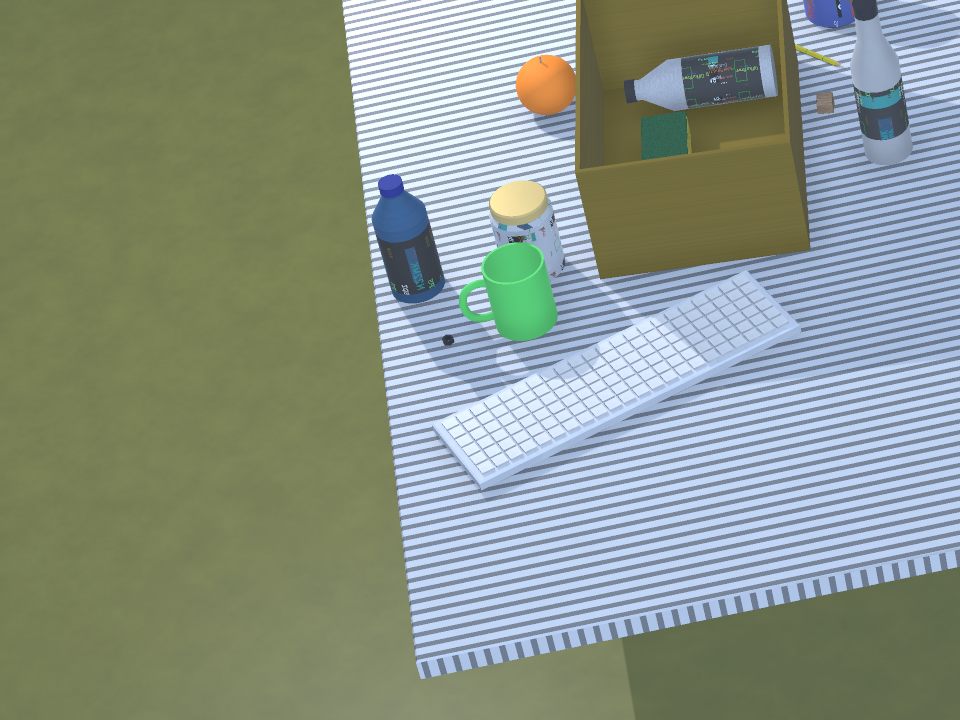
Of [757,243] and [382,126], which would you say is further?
[382,126]

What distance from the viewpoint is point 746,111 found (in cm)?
494.1

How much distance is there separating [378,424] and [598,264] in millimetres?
1039

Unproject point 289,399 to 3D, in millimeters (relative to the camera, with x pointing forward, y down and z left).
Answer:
(5796, 59, 285)

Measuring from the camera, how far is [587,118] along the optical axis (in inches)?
189.18

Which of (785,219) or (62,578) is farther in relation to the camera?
(62,578)

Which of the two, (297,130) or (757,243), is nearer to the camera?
(757,243)

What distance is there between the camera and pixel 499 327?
4.706 m

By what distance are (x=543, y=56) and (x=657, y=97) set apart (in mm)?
166

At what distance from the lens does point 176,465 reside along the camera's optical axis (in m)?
5.735

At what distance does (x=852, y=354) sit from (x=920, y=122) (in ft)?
1.416

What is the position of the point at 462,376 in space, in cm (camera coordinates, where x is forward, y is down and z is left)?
(467.2, 2.0, 2.1)

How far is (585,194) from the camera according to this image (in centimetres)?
466.8

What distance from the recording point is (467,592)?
14.409ft

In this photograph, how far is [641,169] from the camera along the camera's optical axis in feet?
15.224

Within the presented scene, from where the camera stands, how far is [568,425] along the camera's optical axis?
454.3cm

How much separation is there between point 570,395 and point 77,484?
4.494 feet
